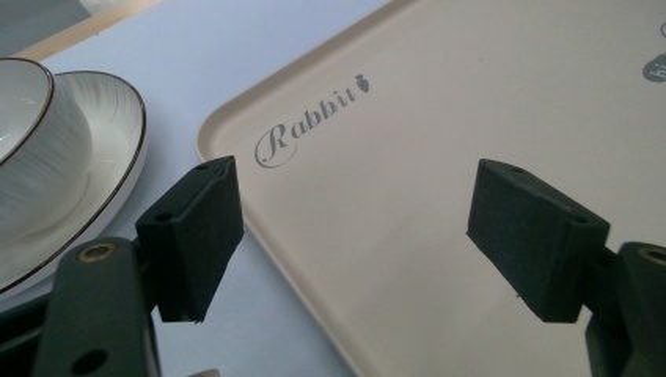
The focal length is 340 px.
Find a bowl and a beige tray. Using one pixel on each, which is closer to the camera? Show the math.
Bowl: pixel (44, 131), depth ≈ 16.7 cm
Beige tray: pixel (508, 82), depth ≈ 22.5 cm
Compare the depths: 16.7 < 22.5
Closer: bowl
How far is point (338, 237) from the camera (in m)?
0.184
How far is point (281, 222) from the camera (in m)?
0.195
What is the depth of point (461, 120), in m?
0.214
